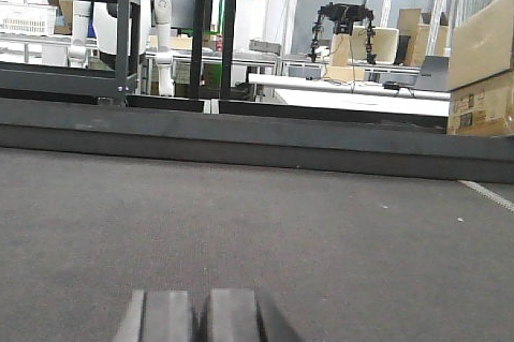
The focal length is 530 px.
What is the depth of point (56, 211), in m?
0.649
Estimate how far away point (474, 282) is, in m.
0.544
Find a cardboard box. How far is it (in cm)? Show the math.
Location: (492, 65)
Opposite edges: (492, 3), (492, 135)
Span in the image = 135 - 3 = 132 px
Real span ≈ 25.8 cm
Depth = focal length × real span / span in the image = 530 × 25.8 / 132 = 103.6 cm
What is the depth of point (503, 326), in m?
0.464
